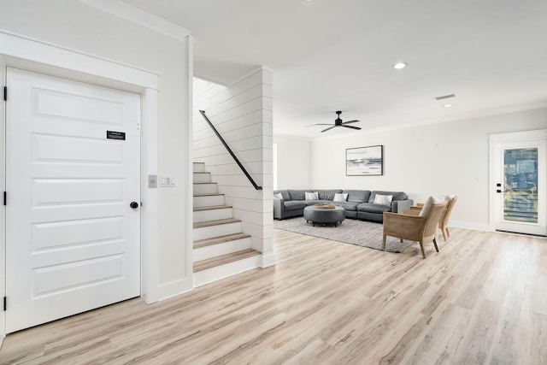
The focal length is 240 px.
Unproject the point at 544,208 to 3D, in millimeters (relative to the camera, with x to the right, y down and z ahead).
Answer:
(5515, 523, 4949)

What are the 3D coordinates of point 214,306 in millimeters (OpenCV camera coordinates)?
(-562, 1189, 2328)

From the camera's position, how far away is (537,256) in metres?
3.79

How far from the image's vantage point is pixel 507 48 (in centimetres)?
288

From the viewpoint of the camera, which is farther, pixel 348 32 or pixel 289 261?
pixel 289 261

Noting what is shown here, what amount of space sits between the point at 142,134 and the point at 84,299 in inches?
63.1

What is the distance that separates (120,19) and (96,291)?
2496mm

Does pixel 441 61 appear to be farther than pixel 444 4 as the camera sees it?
Yes

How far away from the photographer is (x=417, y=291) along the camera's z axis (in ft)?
8.64

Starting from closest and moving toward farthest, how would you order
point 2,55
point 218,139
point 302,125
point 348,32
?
point 2,55 → point 348,32 → point 218,139 → point 302,125

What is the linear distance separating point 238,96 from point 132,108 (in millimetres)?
1709

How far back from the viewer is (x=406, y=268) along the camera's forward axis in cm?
329

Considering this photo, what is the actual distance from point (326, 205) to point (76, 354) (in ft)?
17.3

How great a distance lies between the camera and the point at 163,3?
2.19m

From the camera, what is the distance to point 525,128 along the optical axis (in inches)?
201

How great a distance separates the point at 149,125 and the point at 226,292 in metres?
1.90

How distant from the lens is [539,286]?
2.73 m

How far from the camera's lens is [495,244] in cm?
450

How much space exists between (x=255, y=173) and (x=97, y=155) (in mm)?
1842

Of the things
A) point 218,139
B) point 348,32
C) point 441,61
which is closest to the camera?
point 348,32

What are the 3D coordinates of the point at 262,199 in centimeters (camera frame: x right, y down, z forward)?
(-15, 23, 332)

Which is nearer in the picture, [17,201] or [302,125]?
[17,201]

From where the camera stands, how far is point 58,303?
2.06 metres
